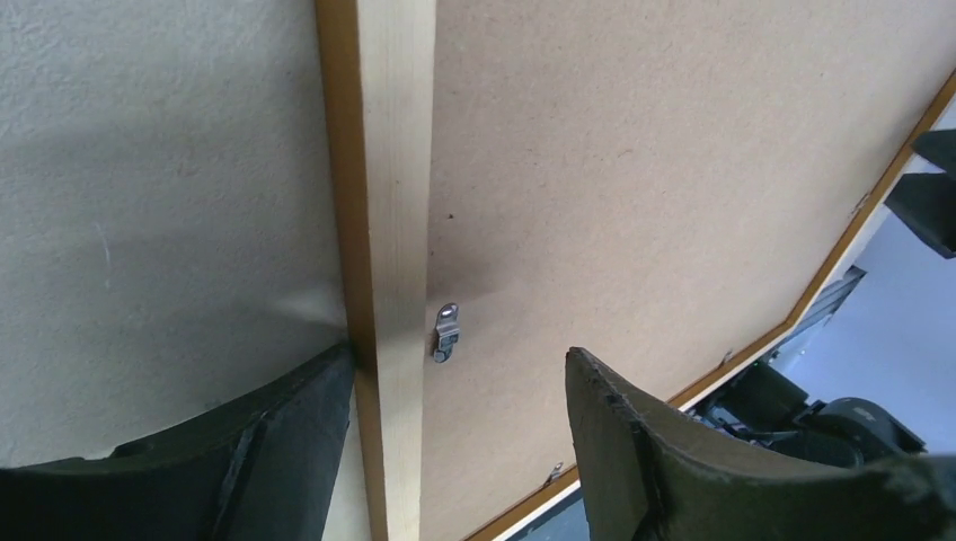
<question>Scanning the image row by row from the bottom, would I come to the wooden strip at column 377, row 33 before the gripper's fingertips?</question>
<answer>No.</answer>
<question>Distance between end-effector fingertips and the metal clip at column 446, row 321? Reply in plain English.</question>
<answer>My estimate: 1.7 centimetres.</answer>
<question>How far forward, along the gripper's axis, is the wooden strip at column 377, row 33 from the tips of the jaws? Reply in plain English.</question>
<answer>Still 1.1 centimetres.</answer>
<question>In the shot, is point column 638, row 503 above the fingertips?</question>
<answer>No.</answer>
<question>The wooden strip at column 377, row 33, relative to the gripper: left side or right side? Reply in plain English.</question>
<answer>For the wooden strip at column 377, row 33, it's left.</answer>
